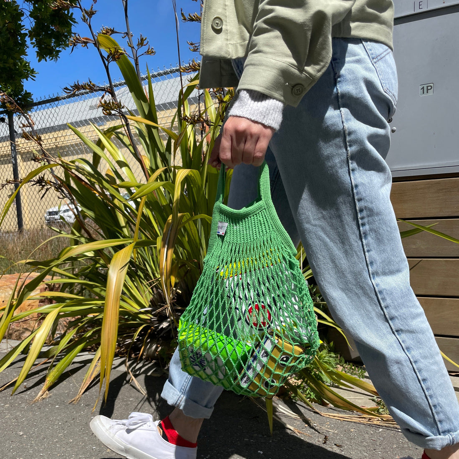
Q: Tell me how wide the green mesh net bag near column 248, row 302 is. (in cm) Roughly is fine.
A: 23
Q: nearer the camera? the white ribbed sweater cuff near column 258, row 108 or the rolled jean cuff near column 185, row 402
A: white ribbed sweater cuff
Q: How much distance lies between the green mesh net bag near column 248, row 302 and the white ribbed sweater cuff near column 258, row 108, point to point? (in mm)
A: 359
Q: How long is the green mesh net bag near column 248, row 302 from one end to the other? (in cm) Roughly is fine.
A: 44
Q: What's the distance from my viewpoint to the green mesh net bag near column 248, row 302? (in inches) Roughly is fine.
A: 50
